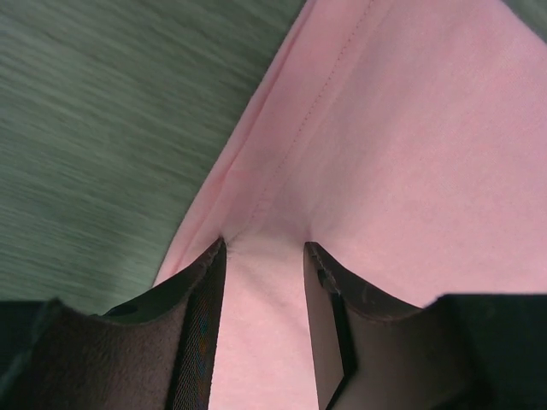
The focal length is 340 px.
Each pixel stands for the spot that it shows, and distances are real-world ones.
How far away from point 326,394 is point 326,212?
0.076 metres

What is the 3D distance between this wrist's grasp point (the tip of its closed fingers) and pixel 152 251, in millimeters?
52

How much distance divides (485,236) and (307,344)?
0.365 ft

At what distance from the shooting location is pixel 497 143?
0.141 meters

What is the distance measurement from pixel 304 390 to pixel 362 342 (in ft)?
0.592

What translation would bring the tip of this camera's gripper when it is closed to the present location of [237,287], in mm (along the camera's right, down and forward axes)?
(-15, 22, 17)

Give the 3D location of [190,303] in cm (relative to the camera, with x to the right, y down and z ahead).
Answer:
(-2.0, 2.3, 8.1)

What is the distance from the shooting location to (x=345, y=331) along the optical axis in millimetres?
72

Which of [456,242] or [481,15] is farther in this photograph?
[456,242]

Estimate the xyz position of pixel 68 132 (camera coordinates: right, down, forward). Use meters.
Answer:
(-0.076, -0.028, 0.123)

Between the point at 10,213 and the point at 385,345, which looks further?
the point at 10,213

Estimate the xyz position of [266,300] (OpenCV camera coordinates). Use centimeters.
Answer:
(-0.4, 4.8, 17.2)

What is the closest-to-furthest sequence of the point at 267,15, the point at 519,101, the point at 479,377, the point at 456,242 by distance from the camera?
the point at 479,377 < the point at 267,15 < the point at 519,101 < the point at 456,242

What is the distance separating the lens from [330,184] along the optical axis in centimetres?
14.3

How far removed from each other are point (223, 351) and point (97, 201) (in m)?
0.108

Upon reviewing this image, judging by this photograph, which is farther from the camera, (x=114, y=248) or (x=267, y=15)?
(x=114, y=248)

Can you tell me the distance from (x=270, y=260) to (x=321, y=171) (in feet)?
0.165

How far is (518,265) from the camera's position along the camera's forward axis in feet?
0.581

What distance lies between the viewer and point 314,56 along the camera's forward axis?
0.119 metres

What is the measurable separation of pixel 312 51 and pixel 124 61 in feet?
0.213

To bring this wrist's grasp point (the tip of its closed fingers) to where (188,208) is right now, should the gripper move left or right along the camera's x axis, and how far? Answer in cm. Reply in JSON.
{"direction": "left", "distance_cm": 3.3}

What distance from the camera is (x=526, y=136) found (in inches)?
5.55

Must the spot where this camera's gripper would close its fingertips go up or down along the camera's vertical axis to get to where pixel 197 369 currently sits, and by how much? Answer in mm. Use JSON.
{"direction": "down", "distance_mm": 24}

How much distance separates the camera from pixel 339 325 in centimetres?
7.6

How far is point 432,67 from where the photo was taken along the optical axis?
4.88 inches

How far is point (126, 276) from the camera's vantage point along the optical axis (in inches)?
6.19

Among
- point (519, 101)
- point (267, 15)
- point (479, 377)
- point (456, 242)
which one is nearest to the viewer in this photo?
point (479, 377)
